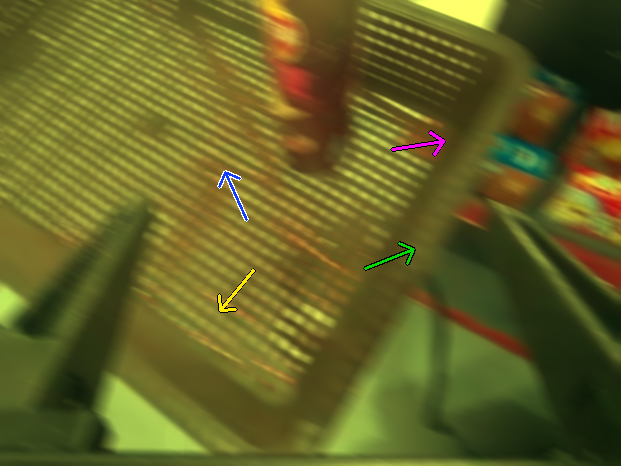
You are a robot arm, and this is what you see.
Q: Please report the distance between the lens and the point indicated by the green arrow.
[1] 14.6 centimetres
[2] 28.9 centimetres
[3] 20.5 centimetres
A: 2
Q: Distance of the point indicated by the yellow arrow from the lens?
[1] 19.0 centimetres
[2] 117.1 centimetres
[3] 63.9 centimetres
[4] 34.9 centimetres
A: 4
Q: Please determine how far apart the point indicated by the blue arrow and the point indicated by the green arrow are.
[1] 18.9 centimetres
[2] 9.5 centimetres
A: 1
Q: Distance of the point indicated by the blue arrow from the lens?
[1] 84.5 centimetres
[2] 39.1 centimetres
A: 2
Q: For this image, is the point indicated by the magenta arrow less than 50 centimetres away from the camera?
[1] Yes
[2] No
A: 1
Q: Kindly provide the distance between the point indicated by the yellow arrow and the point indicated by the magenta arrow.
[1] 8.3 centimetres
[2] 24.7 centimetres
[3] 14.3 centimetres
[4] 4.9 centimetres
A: 2
